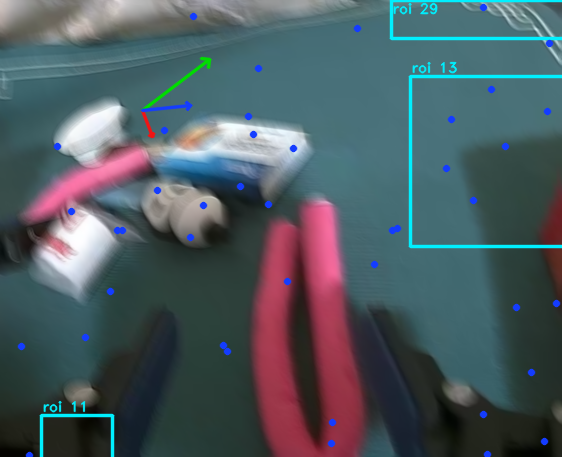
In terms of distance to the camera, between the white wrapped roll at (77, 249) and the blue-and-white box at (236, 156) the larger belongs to the blue-and-white box.
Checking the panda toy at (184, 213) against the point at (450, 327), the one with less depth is the point at (450, 327).
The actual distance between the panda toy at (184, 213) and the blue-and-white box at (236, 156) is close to 4.9 centimeters.
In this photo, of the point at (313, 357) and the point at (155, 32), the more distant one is the point at (155, 32).
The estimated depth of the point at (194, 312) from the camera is 18.3 centimeters.
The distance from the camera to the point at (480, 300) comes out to 15.2 centimeters.
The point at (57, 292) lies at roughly 21.0 centimeters from the camera.
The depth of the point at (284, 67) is 31.9 centimeters.
